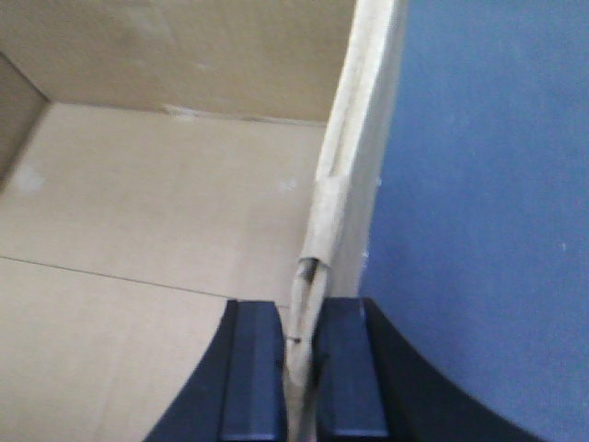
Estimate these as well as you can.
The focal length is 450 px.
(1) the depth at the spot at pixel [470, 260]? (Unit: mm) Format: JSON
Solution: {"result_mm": 446}
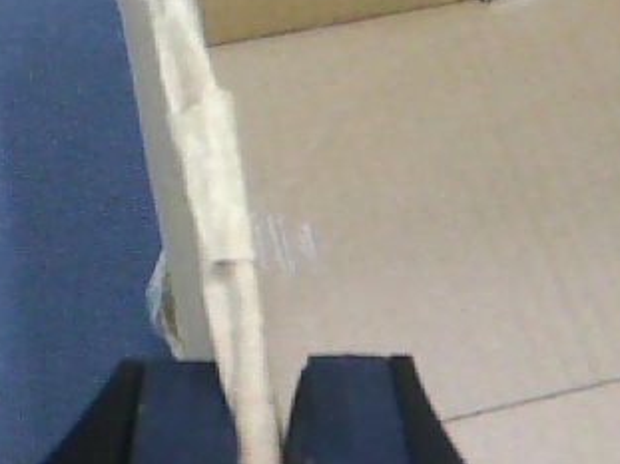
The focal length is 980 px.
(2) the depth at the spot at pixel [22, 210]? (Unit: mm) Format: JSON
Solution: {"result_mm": 474}
